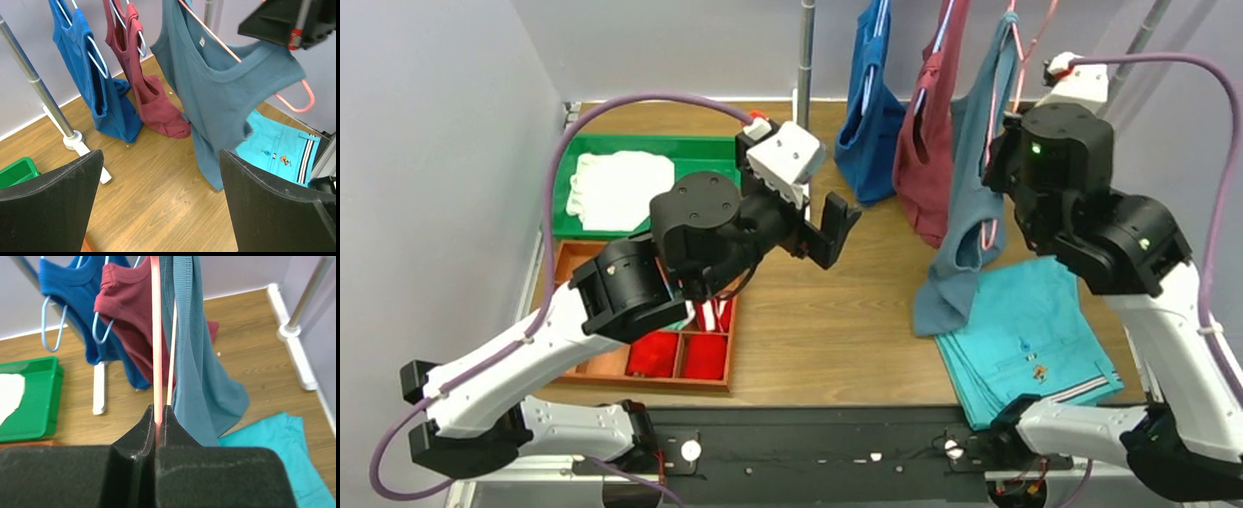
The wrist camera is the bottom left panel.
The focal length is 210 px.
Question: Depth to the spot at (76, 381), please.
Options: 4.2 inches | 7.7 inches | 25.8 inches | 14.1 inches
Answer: 25.8 inches

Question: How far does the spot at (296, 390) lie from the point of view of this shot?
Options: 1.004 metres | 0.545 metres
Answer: 0.545 metres

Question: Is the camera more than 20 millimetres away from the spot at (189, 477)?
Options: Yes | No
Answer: Yes

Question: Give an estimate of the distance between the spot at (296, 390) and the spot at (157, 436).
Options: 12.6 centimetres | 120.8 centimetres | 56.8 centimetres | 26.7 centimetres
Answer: 56.8 centimetres

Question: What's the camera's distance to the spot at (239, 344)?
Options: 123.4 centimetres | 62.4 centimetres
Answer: 62.4 centimetres

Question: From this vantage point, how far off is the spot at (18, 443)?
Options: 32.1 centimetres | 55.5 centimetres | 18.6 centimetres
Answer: 55.5 centimetres

